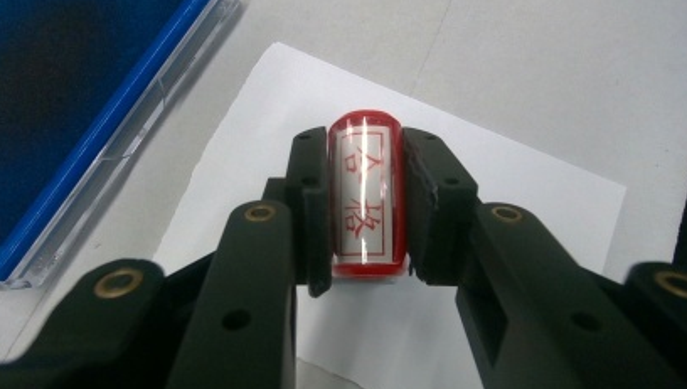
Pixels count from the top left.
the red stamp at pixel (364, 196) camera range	10.3 cm
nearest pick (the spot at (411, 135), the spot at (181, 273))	the spot at (181, 273)
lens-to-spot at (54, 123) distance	12.7 cm
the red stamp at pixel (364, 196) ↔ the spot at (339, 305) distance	4.5 cm
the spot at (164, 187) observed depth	13.6 cm
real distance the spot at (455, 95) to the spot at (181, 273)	12.0 cm
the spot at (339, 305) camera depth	12.6 cm
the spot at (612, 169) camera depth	13.9 cm
